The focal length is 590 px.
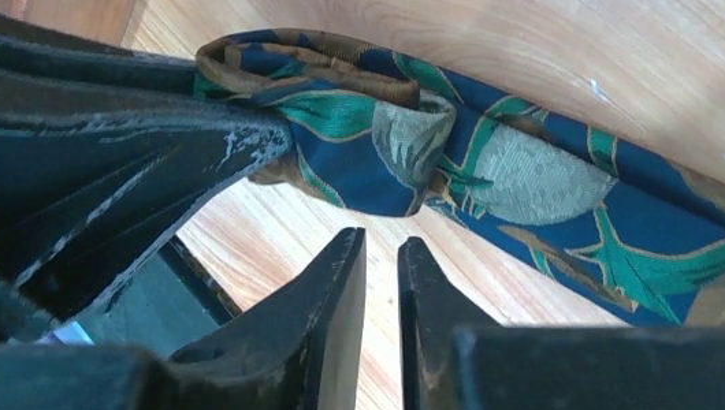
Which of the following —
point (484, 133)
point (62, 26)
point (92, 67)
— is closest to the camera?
point (92, 67)

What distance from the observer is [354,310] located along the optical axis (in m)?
0.131

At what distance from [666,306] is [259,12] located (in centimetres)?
17.2

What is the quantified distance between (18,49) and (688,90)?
0.164 m

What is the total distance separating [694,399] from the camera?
31 mm

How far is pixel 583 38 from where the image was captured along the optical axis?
0.518ft

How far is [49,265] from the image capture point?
0.478 ft

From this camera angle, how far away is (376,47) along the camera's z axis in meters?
0.189

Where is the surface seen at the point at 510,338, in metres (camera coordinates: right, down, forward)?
(0.009, 0.008, 0.034)

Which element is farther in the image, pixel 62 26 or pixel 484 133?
pixel 62 26

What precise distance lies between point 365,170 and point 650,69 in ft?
0.273

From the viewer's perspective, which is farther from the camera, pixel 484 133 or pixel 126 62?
pixel 484 133

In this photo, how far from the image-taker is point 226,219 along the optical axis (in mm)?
280

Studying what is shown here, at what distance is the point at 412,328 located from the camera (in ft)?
0.280

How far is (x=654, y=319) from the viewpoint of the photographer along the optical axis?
161 mm

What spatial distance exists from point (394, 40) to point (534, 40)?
0.158 feet

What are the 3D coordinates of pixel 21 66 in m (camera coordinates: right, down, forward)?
(-0.077, -0.032, 0.136)

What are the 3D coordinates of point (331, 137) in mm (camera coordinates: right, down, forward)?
(-8, -19, 167)

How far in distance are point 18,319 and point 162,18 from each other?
0.157m

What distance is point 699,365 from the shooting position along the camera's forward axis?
0.032 meters

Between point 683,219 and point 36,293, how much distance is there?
163 mm

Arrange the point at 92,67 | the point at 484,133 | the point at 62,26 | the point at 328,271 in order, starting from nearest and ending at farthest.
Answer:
the point at 328,271 → the point at 92,67 → the point at 484,133 → the point at 62,26
